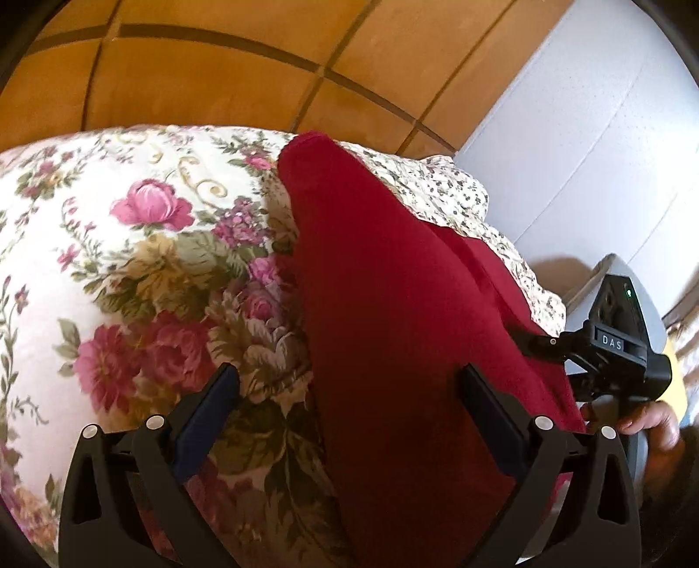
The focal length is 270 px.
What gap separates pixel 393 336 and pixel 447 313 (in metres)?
0.029

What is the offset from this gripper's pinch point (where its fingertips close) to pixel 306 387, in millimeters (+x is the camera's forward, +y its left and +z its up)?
(1, 22, -14)

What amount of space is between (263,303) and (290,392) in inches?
2.14

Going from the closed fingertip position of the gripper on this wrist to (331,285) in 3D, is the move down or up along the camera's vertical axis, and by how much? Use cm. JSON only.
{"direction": "up", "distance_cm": 3.8}

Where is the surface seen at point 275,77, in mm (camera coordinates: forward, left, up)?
(331, 124, 357)

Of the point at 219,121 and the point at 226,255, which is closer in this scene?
the point at 226,255

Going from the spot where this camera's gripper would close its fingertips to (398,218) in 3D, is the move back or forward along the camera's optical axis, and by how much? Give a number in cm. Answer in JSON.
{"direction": "forward", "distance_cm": 2.6}

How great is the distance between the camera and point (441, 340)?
114 mm

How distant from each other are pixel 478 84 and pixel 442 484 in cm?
101.0

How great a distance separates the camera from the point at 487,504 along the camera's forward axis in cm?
7.1

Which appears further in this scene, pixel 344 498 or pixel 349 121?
pixel 349 121

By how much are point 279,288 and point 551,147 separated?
3.562 feet

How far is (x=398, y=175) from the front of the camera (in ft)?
1.876

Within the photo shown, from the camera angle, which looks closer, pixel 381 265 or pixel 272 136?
pixel 381 265

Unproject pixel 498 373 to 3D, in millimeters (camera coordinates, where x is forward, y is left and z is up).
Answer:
(106, -68, -38)

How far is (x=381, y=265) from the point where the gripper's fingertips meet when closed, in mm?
51

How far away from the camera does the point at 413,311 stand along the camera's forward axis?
0.122 meters

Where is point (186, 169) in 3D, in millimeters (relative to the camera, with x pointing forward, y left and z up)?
(193, 148, 111)

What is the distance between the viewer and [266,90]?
34.3cm

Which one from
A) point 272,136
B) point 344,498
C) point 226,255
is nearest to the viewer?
point 344,498

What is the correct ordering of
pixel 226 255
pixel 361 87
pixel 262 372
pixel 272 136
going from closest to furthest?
pixel 262 372, pixel 226 255, pixel 272 136, pixel 361 87

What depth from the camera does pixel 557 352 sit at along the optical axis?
15.0 centimetres

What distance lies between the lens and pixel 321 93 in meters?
0.413

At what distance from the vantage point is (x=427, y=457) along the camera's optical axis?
0.291 feet

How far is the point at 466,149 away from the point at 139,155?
1.099 meters

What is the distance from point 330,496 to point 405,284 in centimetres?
10.8

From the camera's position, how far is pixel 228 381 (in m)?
0.097
